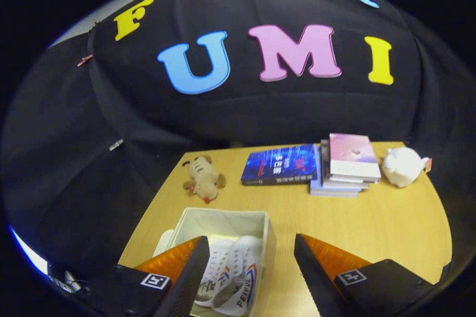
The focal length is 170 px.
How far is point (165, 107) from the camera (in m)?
0.768
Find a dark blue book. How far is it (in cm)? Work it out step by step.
Pixel: (279, 166)
Edge pixels: (244, 170), (316, 162)
Apparent size = sqrt((316 - 244)^2 + (170 - 162)^2) = 72 px
Physical size ≈ 26.0 cm
Distance = focal length * physical size / apparent size = 170 * 26.0 / 72 = 61.4 cm
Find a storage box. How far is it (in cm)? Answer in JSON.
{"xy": [218, 224], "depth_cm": 40.8}
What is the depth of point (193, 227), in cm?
39.2
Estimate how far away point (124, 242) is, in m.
0.743
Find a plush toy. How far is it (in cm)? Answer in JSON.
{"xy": [209, 180], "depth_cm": 61.8}
